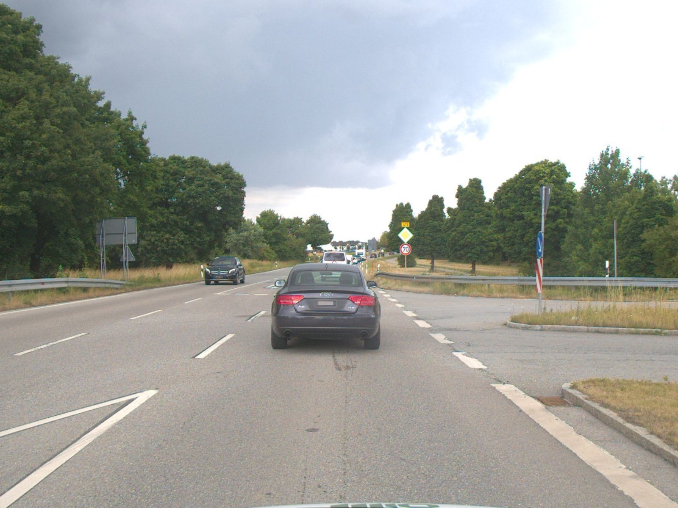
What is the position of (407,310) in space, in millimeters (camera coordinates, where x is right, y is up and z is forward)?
(2033, -1587, 20132)

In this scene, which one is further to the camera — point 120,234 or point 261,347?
point 120,234

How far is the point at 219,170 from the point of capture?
62.4 meters

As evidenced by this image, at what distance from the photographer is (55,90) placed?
92.6 ft

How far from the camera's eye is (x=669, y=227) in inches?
1267

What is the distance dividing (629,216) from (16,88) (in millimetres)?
31634

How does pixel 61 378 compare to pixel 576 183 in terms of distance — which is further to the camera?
pixel 576 183

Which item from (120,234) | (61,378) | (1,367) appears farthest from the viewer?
(120,234)

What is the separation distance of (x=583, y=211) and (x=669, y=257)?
591 inches

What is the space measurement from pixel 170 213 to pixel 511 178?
29.4 metres

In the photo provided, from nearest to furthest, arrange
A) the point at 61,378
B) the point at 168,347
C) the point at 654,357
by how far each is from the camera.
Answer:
1. the point at 61,378
2. the point at 654,357
3. the point at 168,347

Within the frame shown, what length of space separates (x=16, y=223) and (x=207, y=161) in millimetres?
36829

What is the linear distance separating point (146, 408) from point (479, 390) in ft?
12.2

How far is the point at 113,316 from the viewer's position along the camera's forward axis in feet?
57.4

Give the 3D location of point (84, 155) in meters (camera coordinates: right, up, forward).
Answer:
(-10.67, 3.92, 28.76)

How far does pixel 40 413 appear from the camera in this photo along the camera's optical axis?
21.7ft

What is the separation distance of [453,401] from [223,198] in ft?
181

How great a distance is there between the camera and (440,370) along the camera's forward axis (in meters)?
9.29

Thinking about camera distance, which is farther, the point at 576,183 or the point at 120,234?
the point at 576,183

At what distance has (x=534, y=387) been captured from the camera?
812cm

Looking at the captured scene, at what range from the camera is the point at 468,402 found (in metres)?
7.28

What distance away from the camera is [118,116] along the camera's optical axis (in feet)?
145

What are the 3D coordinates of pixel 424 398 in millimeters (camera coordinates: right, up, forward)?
(932, -1502, 7468)
